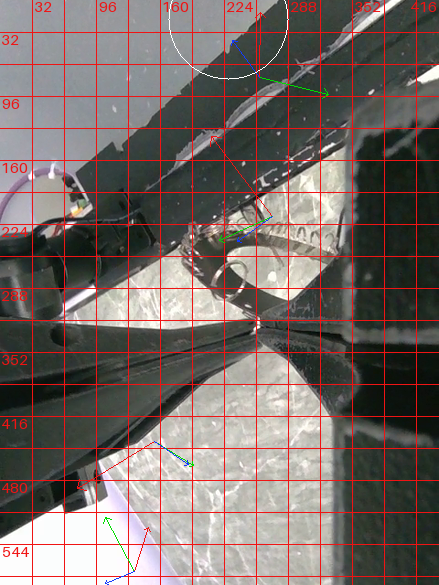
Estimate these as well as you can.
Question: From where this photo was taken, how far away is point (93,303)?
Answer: Close to 51.3 centimetres.

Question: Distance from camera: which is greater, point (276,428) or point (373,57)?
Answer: point (276,428)

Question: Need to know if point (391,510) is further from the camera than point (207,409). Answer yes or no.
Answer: no

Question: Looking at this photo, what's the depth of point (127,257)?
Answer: Looks like 45.0 centimetres.

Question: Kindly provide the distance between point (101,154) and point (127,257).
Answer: I'd say 11.2 centimetres.

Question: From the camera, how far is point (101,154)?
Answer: About 42.4 centimetres.

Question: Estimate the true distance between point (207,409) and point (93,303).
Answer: approx 20.0 centimetres

